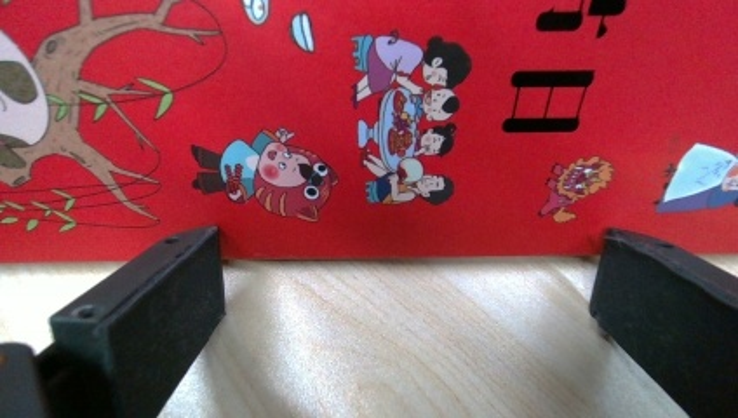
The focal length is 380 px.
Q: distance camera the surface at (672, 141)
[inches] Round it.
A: Looks like 3 in.
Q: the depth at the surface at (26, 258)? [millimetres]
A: About 91 mm from the camera.
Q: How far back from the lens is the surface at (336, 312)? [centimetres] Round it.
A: Roughly 10 cm.
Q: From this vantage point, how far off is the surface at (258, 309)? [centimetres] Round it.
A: Somewhere near 10 cm.
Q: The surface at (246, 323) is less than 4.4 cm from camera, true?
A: no
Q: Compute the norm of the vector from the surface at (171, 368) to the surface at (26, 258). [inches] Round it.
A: Around 2 in.
